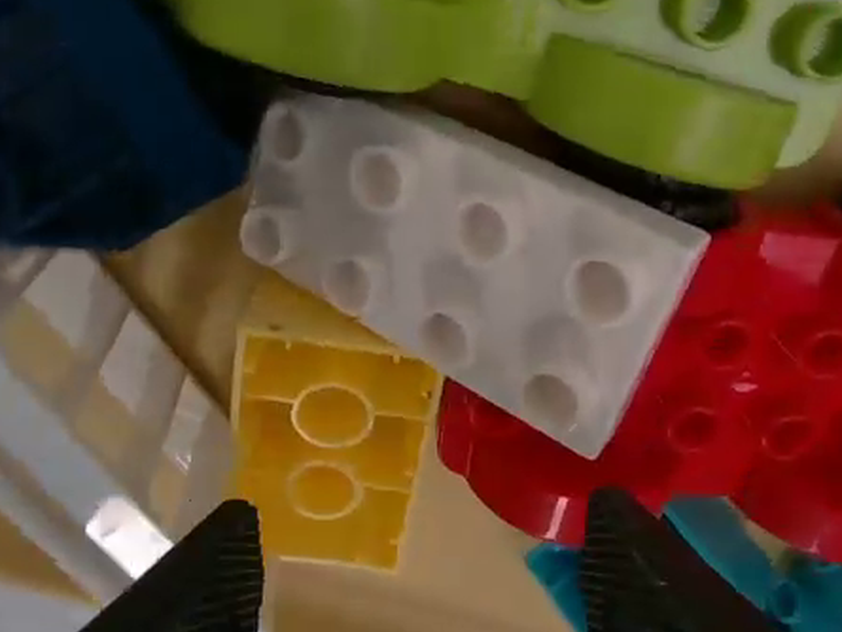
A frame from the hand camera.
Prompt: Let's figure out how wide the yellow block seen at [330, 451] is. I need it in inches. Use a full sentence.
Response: The yellow block seen at [330, 451] has a width of 1.3 inches.

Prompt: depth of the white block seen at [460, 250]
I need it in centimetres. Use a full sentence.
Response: The distance from the camera to the white block seen at [460, 250] is 10.0 centimetres.

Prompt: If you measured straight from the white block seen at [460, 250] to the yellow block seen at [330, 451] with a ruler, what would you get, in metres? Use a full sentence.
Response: The 3D distance between the white block seen at [460, 250] and the yellow block seen at [330, 451] comes to 0.047 metres.

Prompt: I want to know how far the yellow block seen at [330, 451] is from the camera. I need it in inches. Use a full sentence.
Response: Along the camera's viewing axis, the yellow block seen at [330, 451] is 4.9 inches out.

